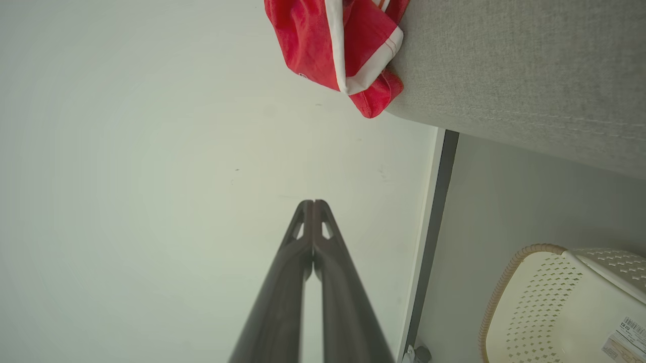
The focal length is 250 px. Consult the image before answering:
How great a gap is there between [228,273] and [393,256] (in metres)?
0.529

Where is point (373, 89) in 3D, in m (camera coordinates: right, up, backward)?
(0.060, 0.134, -0.291)

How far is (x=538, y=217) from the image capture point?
1.514ft

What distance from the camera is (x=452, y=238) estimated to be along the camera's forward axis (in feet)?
2.362

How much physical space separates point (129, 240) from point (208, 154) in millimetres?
347

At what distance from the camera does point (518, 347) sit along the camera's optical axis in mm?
449

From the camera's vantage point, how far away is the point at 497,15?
13.7 cm

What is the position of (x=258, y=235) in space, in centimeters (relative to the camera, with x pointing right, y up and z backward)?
(-18.7, -9.9, -71.2)

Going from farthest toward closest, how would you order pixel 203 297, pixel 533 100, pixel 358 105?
pixel 203 297, pixel 358 105, pixel 533 100

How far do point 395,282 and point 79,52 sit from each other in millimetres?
1034

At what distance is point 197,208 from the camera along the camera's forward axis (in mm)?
651

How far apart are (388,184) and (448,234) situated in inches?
9.88

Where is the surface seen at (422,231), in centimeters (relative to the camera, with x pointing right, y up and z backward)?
(31.3, -9.5, -77.3)

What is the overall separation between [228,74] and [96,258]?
0.638 metres

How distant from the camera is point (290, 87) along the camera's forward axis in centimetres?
55.6

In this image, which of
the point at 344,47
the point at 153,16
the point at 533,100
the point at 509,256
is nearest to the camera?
the point at 533,100

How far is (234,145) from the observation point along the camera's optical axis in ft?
1.954

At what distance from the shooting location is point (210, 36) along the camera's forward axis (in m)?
0.492

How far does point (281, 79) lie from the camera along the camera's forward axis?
1.790 ft

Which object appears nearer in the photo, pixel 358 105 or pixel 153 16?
pixel 358 105

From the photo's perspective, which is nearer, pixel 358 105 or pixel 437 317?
pixel 358 105

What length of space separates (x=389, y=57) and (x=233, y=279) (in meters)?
0.738
